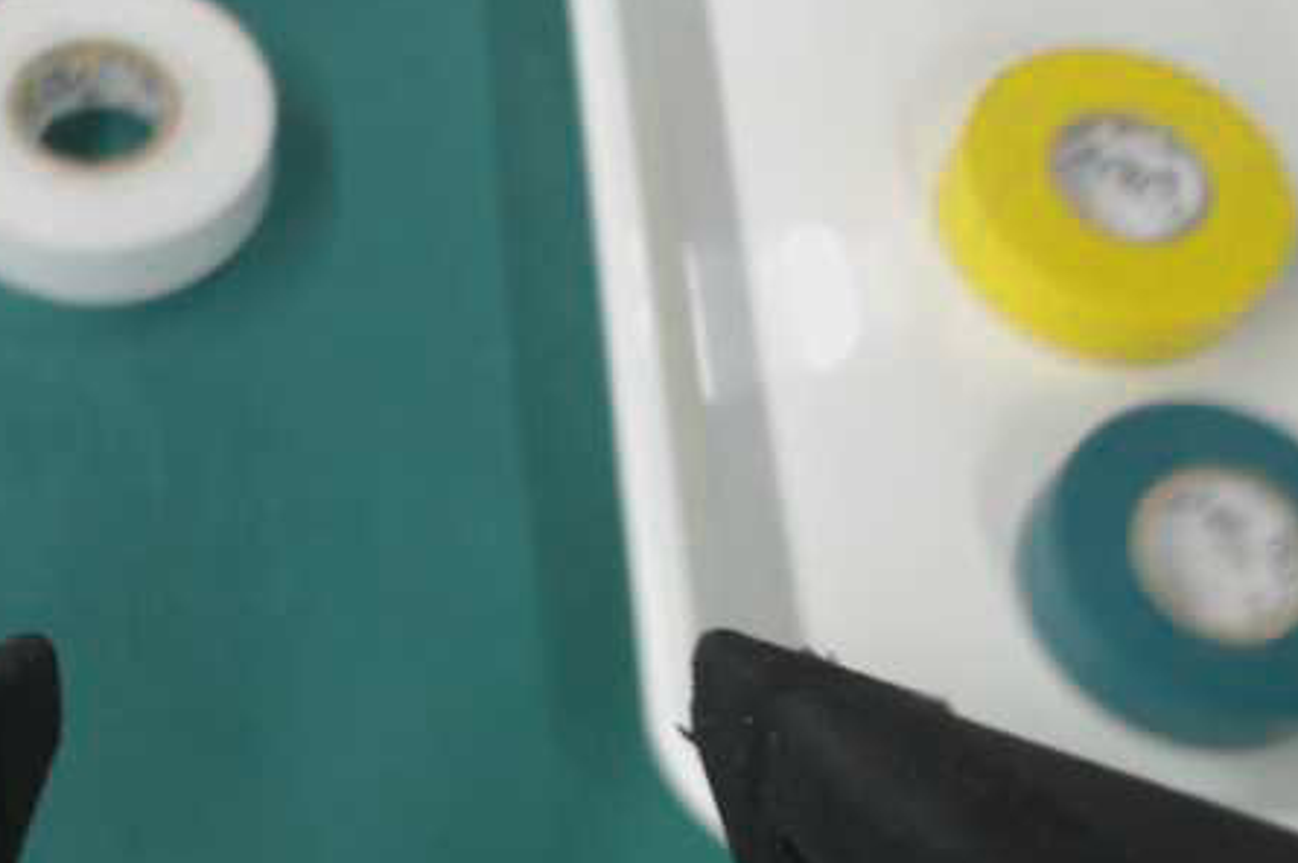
### What's the minimum gripper opening that fits around the yellow tape at (1115, 205)? Use inches. Tell me briefly.
2.8 inches or so.

### Roughly how far is the white tape at (112, 228) from the teal tape roll at (1194, 540) in the actual scene? Use inches. Tell me briefly.
approx 8.9 inches

